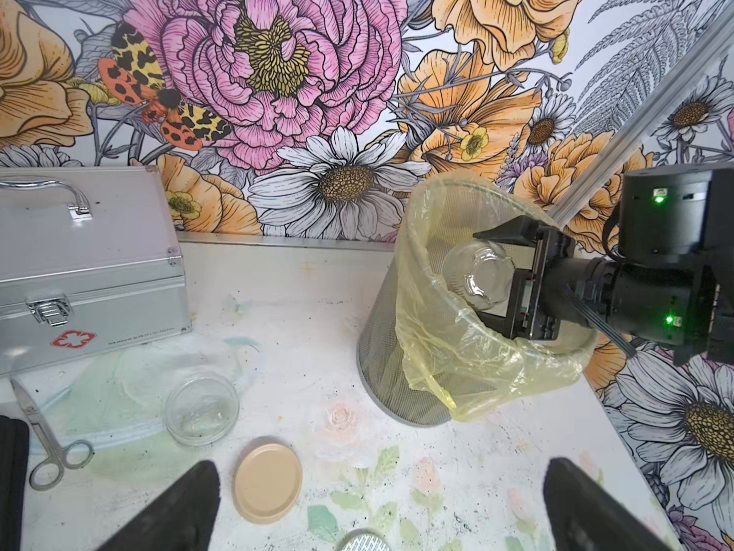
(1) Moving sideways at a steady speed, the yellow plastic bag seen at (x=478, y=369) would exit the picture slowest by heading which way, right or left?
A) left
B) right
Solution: A
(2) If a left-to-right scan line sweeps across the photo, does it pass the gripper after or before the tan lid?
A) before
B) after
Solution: B
